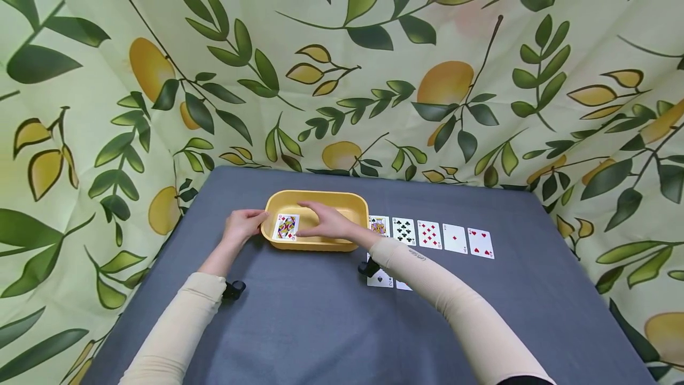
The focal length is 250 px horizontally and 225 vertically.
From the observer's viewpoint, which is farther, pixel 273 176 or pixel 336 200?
pixel 273 176

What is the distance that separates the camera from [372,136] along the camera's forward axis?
0.627m

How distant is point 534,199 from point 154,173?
3.231 ft

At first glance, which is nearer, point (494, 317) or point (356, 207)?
point (494, 317)

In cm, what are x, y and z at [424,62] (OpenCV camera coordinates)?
(15.9, -27.5, 46.9)

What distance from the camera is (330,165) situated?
0.730 m

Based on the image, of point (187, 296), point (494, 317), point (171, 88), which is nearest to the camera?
point (494, 317)

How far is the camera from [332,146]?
0.666m

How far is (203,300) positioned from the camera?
0.378 meters

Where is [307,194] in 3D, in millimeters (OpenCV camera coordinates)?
(-91, 6, 683)

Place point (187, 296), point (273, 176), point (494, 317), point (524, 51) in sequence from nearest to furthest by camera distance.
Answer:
point (494, 317)
point (187, 296)
point (524, 51)
point (273, 176)

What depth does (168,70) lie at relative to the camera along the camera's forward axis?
1.638 feet

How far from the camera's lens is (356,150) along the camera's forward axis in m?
0.676

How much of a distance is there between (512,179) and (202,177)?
876mm

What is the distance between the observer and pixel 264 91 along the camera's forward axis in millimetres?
563

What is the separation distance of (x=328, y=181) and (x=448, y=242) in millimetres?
386

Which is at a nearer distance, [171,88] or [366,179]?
[171,88]

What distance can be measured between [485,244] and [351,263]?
34.8 centimetres

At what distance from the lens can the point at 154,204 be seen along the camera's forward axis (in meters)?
0.497

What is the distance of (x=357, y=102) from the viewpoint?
55.2cm

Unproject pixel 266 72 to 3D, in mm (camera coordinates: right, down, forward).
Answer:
(-156, -283, 521)

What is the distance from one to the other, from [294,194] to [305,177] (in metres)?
0.096

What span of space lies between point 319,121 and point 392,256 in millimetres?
388
